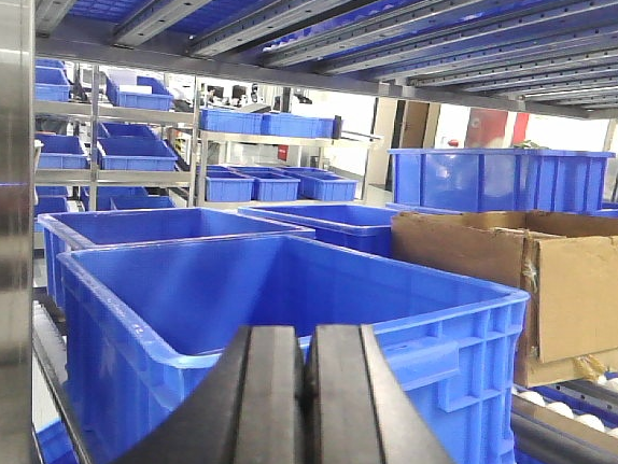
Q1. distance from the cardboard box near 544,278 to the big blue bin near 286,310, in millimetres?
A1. 349 millimetres

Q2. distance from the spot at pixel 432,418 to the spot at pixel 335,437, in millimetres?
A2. 371 millimetres

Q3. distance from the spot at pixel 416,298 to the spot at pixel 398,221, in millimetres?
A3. 370 millimetres

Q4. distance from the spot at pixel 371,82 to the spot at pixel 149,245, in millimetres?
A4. 805 millimetres

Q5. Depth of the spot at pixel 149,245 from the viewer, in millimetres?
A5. 697 millimetres

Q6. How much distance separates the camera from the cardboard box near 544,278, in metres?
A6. 0.682 metres

